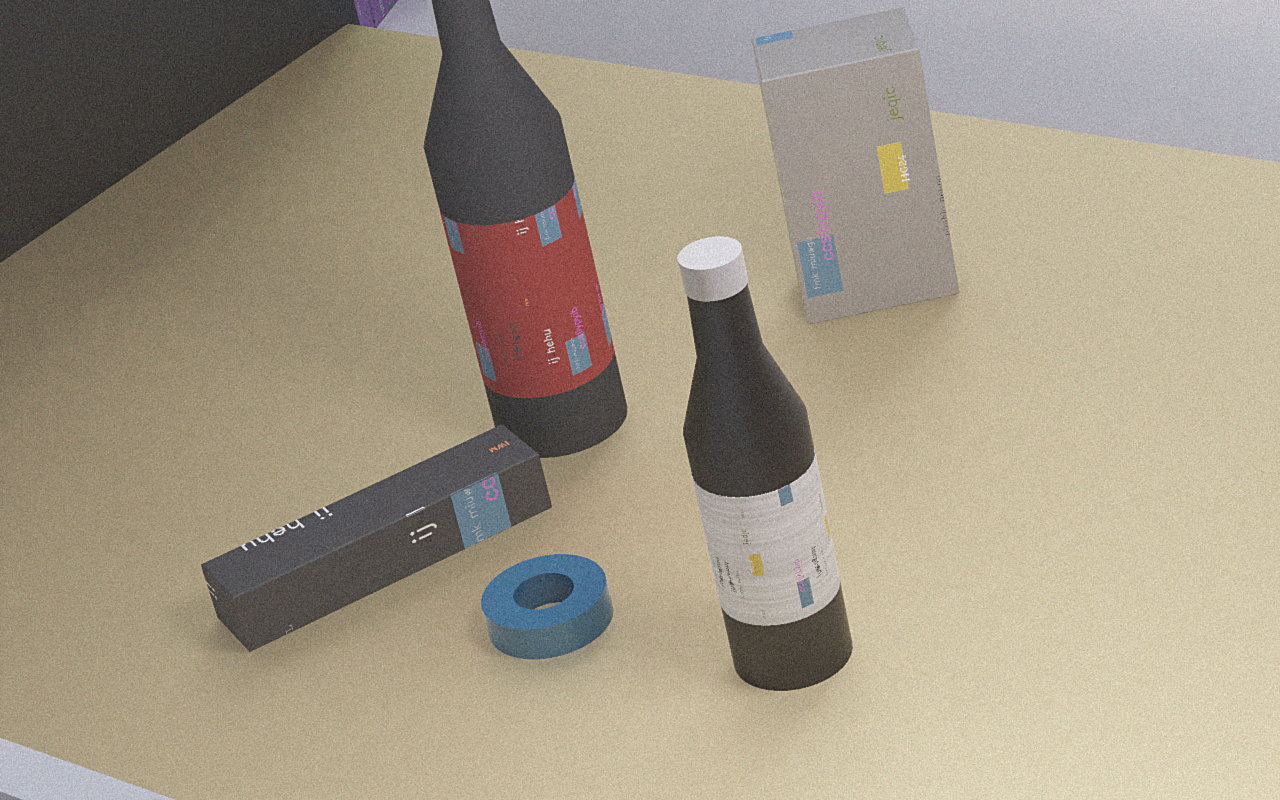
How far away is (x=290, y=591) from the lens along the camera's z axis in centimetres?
171.7

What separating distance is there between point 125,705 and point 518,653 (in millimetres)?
210

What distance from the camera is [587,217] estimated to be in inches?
81.25

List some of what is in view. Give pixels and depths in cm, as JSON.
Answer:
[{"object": "box", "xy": [376, 537], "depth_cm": 173.1}]

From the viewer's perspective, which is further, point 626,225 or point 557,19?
point 557,19

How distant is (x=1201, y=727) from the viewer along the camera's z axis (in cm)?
151.3

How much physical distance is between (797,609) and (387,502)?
0.913 ft

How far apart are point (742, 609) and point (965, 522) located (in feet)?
0.55

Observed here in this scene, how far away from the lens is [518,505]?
5.805 ft

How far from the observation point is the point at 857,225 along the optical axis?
1865 millimetres

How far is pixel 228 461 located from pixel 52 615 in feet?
0.52

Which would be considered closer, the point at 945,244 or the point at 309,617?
the point at 309,617

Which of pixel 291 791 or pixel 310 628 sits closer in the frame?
pixel 291 791

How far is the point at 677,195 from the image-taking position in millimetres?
2066

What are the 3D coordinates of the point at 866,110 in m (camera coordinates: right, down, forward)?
(0.127, -0.162, 1.829)

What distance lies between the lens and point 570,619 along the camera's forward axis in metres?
1.65

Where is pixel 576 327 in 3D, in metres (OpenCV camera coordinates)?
(-0.035, -0.040, 1.793)

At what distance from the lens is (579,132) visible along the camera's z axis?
7.117 ft
